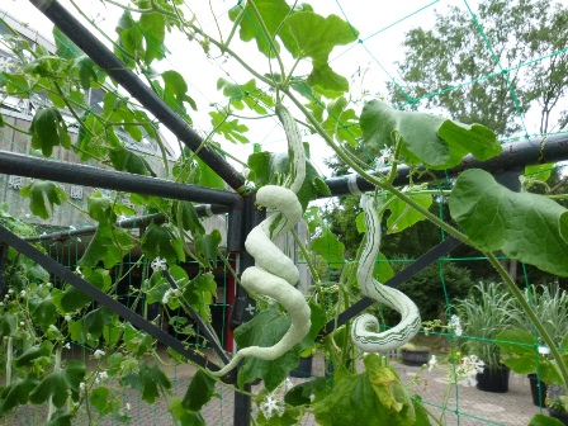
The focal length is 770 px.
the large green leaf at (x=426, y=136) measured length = 22 cm
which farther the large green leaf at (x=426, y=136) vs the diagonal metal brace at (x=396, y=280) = the diagonal metal brace
